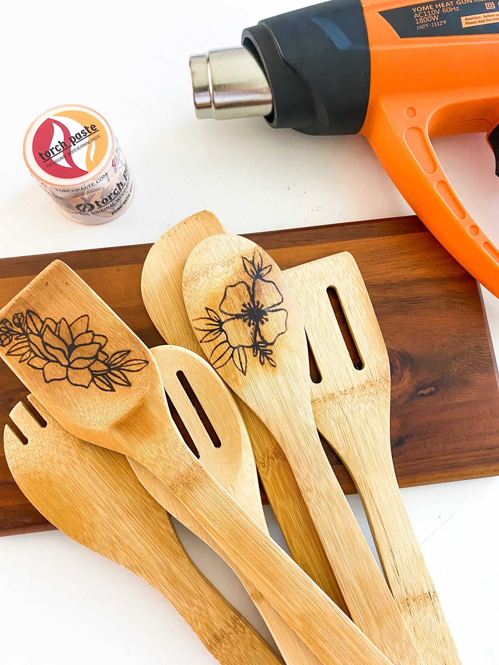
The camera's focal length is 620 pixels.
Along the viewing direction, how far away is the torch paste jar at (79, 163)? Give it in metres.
0.317 metres.
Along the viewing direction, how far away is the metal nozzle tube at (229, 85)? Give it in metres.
0.352 metres.
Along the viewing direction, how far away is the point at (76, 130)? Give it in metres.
0.321 metres.
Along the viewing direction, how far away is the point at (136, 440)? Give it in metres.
0.316 metres.
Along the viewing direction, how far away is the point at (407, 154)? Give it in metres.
0.349 metres.
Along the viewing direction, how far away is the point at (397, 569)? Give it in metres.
0.306 metres.
